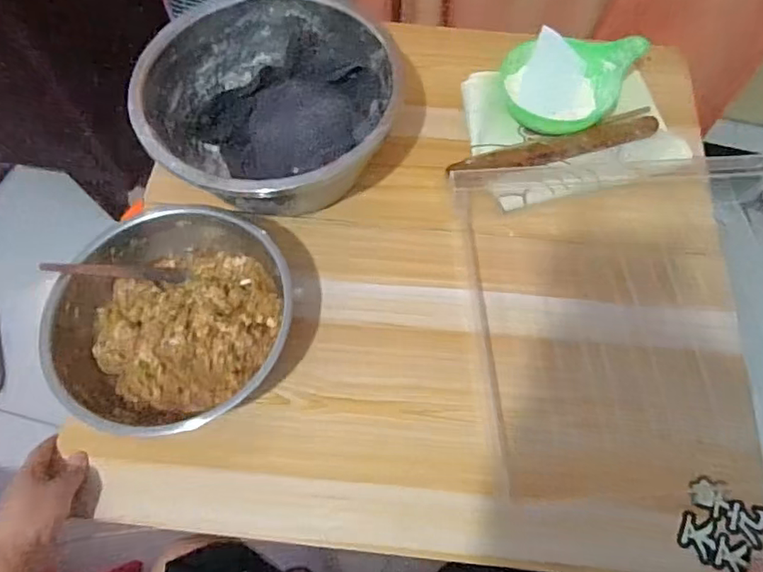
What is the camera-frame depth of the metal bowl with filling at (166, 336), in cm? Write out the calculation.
Edge pixels: (39, 326), (291, 326)
Real size across the view: about 25.7 cm
Apparent size = 291 - 39 = 252 px
Focal length: about 550 px
Depth = focal length * real size / apparent size = 550 * 25.7 / 252 = 56.1 cm
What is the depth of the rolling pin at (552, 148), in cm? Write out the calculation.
Edge pixels: (448, 175), (658, 120)
Real size across the view: about 27.0 cm
Apparent size = sqrt((658 - 448)^2 + (175 - 120)^2) = 217 px
Depth = focal length * real size / apparent size = 550 * 27.0 / 217 = 68.4 cm
